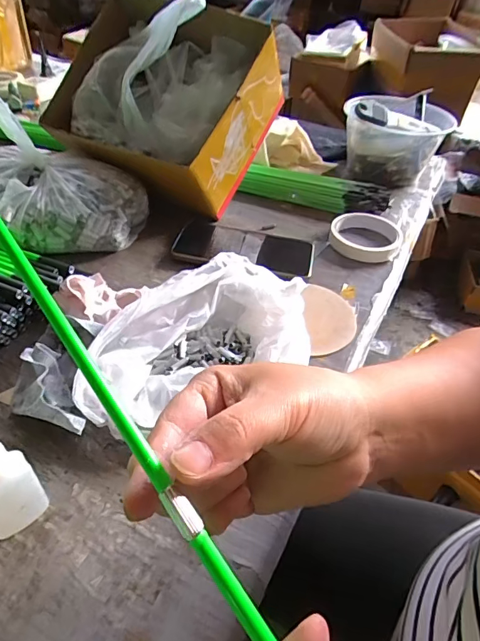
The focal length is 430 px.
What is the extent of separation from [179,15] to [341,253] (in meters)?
0.314

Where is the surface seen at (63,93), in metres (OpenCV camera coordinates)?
(-0.216, -0.277, 0.531)

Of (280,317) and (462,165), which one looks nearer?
(280,317)

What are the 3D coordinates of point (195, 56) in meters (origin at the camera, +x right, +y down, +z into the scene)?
(-0.058, -0.339, 0.558)

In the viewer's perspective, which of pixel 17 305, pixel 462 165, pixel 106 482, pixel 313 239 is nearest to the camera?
pixel 106 482

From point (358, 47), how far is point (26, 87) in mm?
1244

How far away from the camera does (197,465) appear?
0.476 ft

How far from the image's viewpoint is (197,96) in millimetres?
512

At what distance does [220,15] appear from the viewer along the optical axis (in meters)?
0.489

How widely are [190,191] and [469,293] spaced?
1.313 m

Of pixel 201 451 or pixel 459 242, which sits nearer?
pixel 201 451

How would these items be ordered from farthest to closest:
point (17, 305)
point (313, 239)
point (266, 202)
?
1. point (266, 202)
2. point (313, 239)
3. point (17, 305)

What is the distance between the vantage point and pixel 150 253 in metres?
0.509

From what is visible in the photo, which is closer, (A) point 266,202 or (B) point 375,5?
(A) point 266,202

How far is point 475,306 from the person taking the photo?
1.540 m

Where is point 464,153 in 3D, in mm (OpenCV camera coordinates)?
(794, -592, 1538)

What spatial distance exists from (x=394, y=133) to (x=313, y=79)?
4.311 feet

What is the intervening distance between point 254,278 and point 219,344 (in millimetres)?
77

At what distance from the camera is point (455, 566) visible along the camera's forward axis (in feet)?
0.936

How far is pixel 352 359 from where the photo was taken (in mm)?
410

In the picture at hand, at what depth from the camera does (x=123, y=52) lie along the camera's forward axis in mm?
510

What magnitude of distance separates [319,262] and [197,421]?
0.366m

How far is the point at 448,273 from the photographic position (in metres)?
1.579
